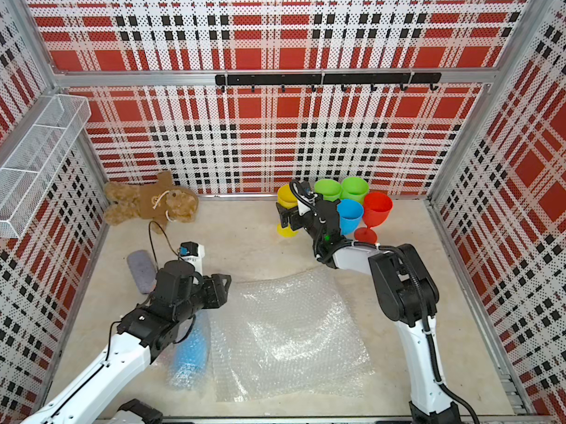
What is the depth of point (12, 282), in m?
0.78
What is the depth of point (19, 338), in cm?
80.5
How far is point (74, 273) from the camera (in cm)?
104.5
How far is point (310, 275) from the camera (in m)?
0.98
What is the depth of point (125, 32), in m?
0.84
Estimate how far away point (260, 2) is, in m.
0.79
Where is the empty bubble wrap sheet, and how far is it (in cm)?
(294, 335), 86.9 cm
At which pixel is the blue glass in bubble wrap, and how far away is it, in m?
(189, 357), 0.787 m
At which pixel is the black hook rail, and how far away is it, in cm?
(343, 79), 90.0 cm
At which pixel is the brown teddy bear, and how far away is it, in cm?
(160, 202), 111.4 cm
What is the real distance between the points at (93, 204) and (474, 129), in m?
1.24
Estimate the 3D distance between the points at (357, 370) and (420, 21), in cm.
85.7
